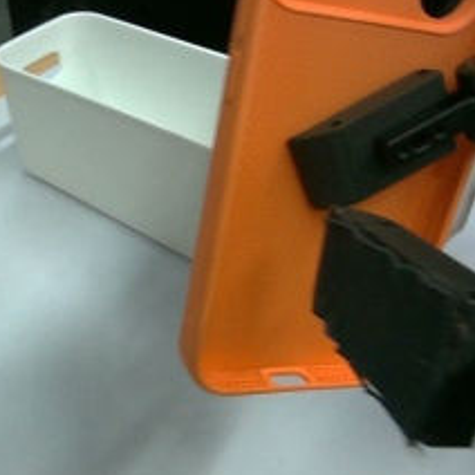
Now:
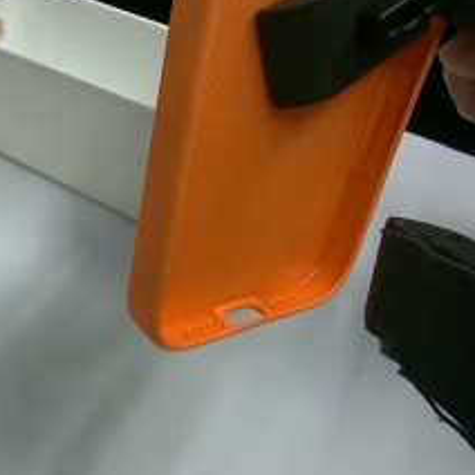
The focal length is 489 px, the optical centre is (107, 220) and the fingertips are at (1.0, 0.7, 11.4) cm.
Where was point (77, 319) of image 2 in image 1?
[131, 353]
